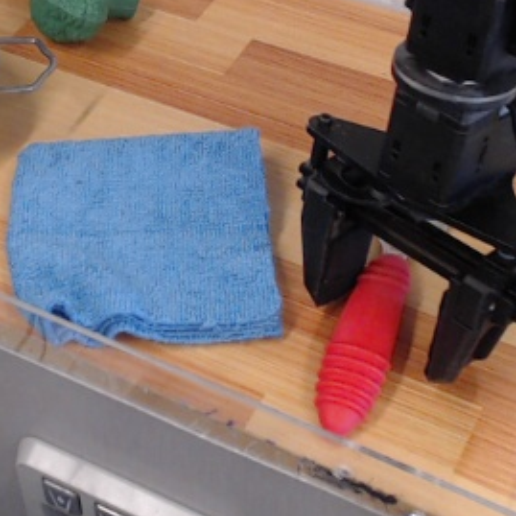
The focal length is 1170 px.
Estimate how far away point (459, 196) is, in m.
0.379
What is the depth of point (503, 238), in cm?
36.7
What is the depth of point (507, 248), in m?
0.365
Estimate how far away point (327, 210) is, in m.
0.410
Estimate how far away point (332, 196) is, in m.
0.409
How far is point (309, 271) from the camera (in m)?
0.429
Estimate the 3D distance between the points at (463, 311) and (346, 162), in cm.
7.1
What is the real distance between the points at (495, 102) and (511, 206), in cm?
4.5
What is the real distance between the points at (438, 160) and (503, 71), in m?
0.034
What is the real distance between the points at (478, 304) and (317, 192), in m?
0.071
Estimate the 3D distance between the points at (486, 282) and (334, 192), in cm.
6.5
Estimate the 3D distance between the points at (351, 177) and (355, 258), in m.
0.038
